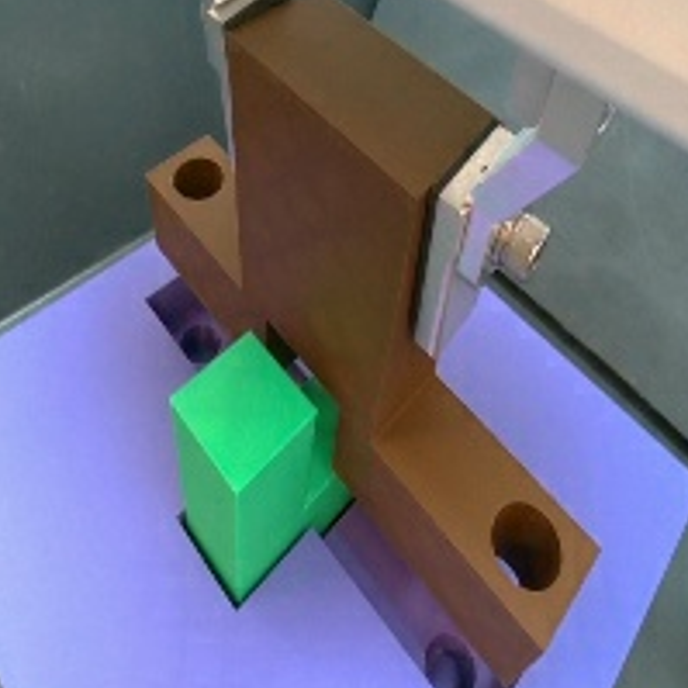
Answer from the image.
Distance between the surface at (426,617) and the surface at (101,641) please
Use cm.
Roughly 11.5 centimeters in a straight line.

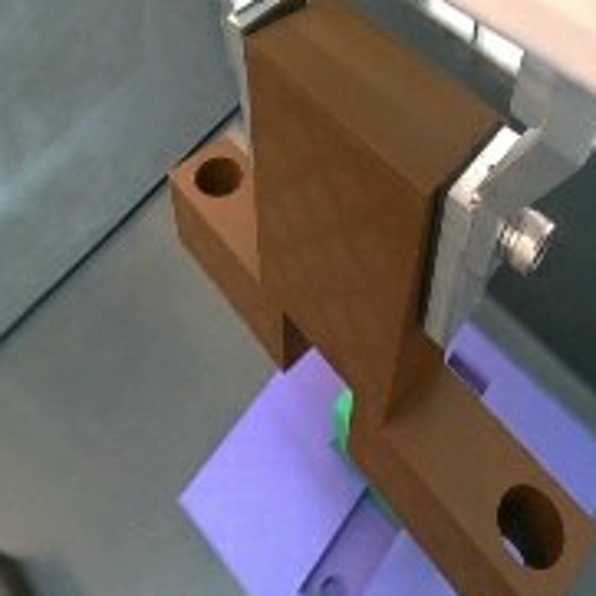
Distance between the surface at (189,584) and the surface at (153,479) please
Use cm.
Roughly 7.5 centimeters in a straight line.

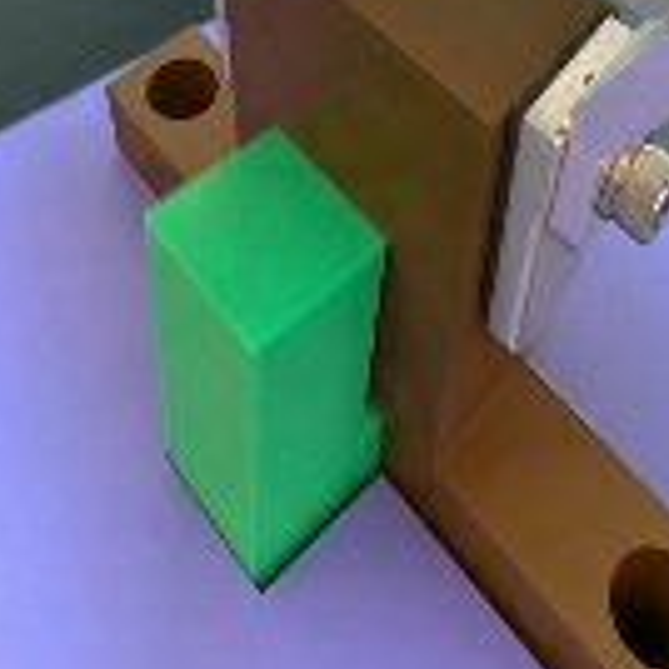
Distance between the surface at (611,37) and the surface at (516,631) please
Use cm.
Roughly 9.0 centimeters in a straight line.

